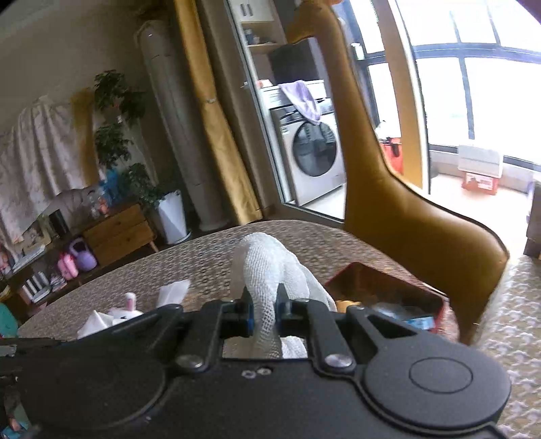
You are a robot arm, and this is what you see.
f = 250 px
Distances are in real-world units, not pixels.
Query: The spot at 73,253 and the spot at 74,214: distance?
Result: 0.37 metres.
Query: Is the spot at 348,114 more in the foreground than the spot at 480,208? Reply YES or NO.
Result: YES.
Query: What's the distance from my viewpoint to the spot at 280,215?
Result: 1.86 metres.
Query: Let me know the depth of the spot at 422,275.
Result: 0.65 metres.
